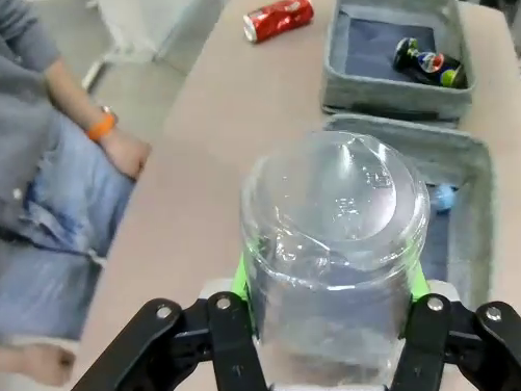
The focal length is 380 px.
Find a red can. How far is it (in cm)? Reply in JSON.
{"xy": [278, 17], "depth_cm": 65.3}
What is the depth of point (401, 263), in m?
0.10
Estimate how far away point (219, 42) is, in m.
0.68
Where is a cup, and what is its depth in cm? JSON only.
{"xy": [335, 239], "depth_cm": 9.9}
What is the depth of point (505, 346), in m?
0.08
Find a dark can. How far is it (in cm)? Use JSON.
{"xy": [430, 63], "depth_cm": 56.7}
